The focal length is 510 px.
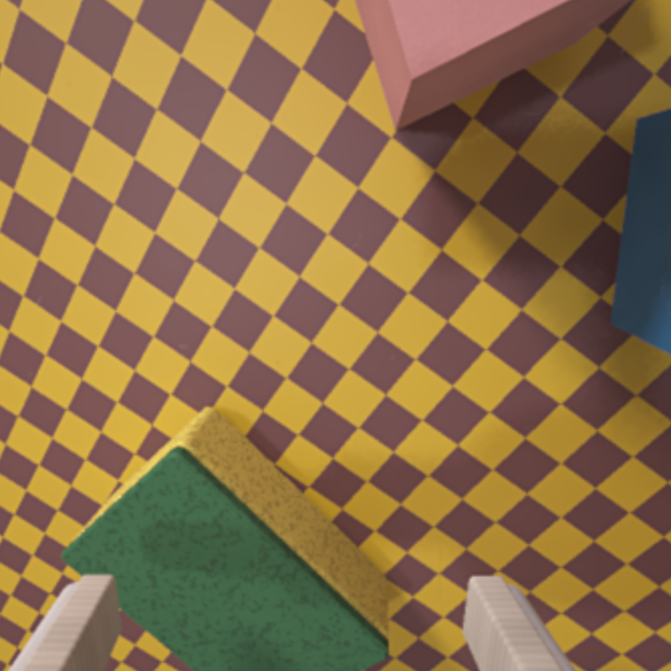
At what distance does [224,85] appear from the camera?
14.3 centimetres

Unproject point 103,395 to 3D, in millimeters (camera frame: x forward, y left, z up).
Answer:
(166, 81, -22)

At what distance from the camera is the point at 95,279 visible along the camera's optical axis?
15.7 cm

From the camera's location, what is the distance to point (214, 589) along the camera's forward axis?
0.457 ft

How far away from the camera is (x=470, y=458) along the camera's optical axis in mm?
164

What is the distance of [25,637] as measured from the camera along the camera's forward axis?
19.7cm

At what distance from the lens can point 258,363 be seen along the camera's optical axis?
0.526 ft

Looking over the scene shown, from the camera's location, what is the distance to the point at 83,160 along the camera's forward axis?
149 millimetres

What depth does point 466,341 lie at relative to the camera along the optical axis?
0.509 feet
